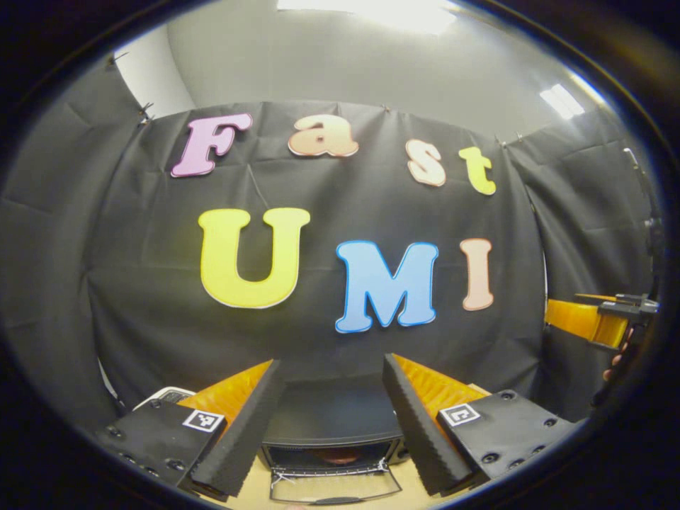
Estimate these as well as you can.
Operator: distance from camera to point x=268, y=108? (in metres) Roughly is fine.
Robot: 0.74
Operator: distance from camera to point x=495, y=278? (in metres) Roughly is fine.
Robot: 0.81
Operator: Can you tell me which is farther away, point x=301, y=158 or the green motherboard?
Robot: no green motherboard in this image
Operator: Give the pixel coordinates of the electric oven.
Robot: x=335, y=431
